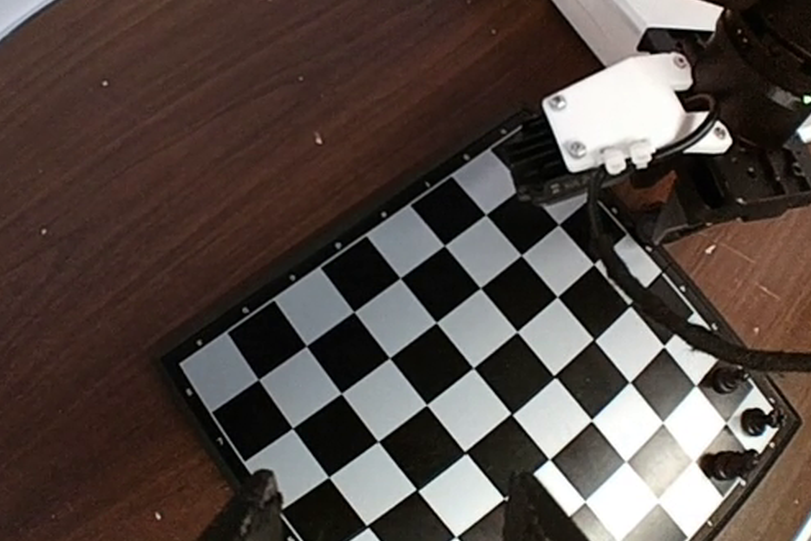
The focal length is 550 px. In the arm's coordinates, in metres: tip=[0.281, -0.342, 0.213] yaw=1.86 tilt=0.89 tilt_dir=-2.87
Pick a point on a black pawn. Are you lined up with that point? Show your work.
Black pawn: pixel (724, 466)
Spot straight below the gripper: (385, 480)
Gap right in the picture: about 0.190 m
Gap up in the picture: about -0.009 m, after correcting for the viewing angle (in raw pixels, the point is above the landing spot)
Picture right, in the arm's axes = (cos(yaw), sin(yaw)) = (cos(1.86), sin(1.86)) = (-0.285, 0.958)
Picture up, in the arm's axes = (-sin(yaw), cos(yaw)) = (-0.958, -0.285)
Move = gap right * picture right + gap up * picture up = 0.190 * (-0.285, 0.958) + (-0.009) * (-0.958, -0.285) = (-0.046, 0.185) m
Goal = tip + move = (0.281, -0.342) + (-0.046, 0.185) = (0.235, -0.157) m
Length of the move = sqrt((-0.046)^2 + 0.185^2) = 0.191 m
Lined up (within 0.02 m)? 0.191 >= 0.02, so no
